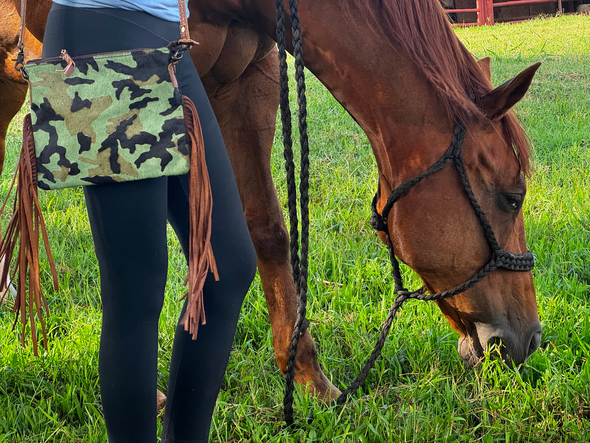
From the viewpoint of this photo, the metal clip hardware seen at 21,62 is 55.8 in away.
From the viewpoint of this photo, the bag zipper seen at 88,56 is 54.4 in away.
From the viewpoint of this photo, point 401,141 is 67.0 in away.
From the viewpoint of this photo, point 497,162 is 68.3 in away.
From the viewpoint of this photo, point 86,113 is 54.6 in away.
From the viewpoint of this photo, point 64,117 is 54.5 in away.
